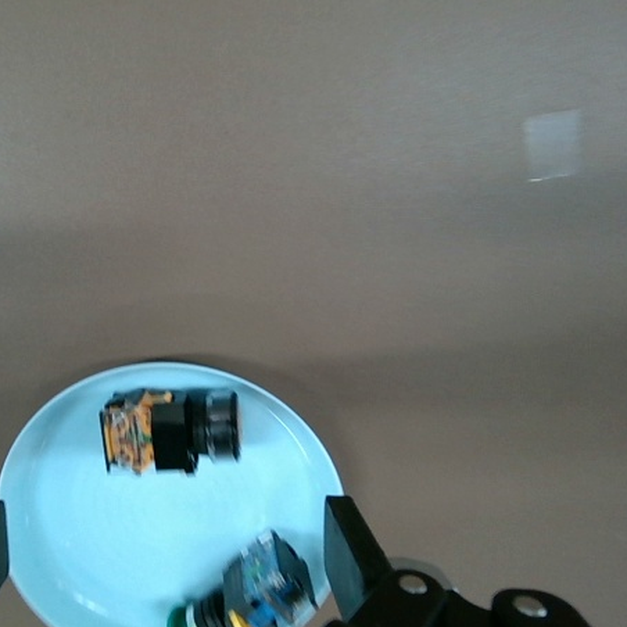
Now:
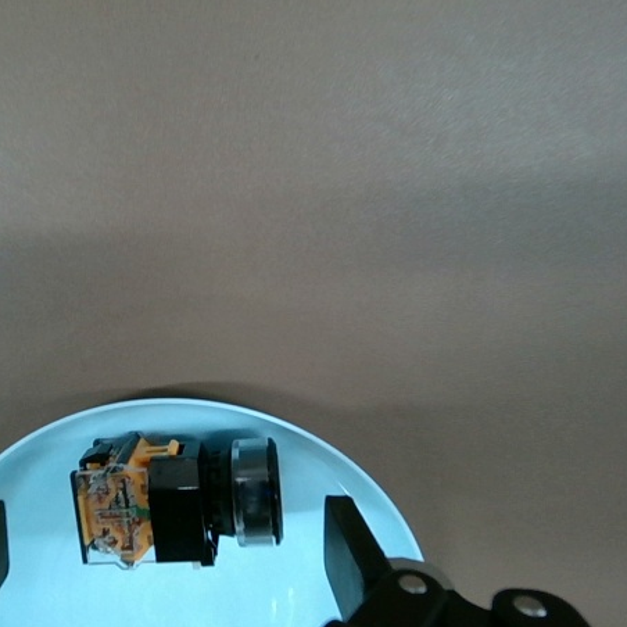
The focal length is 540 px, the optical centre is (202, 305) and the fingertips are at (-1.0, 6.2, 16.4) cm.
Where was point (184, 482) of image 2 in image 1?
[174, 419]
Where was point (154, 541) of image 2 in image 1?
[154, 458]
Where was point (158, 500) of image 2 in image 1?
[157, 431]
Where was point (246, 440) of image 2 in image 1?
[217, 392]
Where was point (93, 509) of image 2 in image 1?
[114, 437]
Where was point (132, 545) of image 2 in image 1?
[140, 461]
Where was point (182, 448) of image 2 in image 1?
[174, 397]
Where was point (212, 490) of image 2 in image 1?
[193, 424]
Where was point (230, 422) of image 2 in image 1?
[207, 380]
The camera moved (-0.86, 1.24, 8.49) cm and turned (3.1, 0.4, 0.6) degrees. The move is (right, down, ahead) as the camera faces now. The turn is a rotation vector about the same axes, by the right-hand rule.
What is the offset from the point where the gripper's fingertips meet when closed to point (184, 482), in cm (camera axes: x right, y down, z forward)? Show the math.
Match in image 1: (174, 419)
Lens distortion: small
With the camera's turn undone = (174, 419) rotated by (-3.1, -0.4, -0.6) degrees = (171, 450)
Parallax in y = 450 - 482 = -32 px
Pixels from centre = 450 - 305 = 145 px
Depth = (focal length * move down - pixels from centre * move ahead) / parallax = (540 * 1.24 - 145 * 8.49) / (-32) = (669.6 - 1231.05) / (-32) = -561.45 / (-32) = 17.5 cm
Right of the camera = (x - centre x) * depth / focal length = (184 - 202) * 17.5 / 540 = -0.6 cm
Down from the camera = (y - centre y) * depth / focal length = (482 - 305) * 17.5 / 540 = 5.7 cm
From the fingertips = (right, down, depth) - fingertips = (-0.6, 5.7, 17.5) - (-1.0, 6.2, 16.4) = (0.4, -0.5, 1.1) cm
Would the fingertips close on that exact spot? maybe
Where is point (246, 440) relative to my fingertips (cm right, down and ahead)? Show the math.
Match in image 1: (217, 392)
Lens distortion: small
With the camera's turn undone = (217, 392) rotated by (-3.1, -0.4, -0.6) degrees = (214, 422)
Parallax in x = 214 - 246 = -32 px
Pixels from centre = 214 - 202 = 12 px
Depth = (focal length * move right - pixels from centre * move ahead) / parallax = (540 * (-0.86) - 12 * 8.49) / (-32) = (-464.4 - 101.88) / (-32) = -566.28 / (-32) = 17.7 cm
Right of the camera = (x - centre x) * depth / focal length = (246 - 202) * 17.7 / 540 = 1.4 cm
Down from the camera = (y - centre y) * depth / focal length = (440 - 305) * 17.7 / 540 = 4.4 cm
From the fingertips = (right, down, depth) - fingertips = (1.4, 4.4, 17.7) - (-1.0, 6.2, 16.4) = (2.4, -1.8, 1.3) cm
Would the fingertips close on that exact spot? maybe
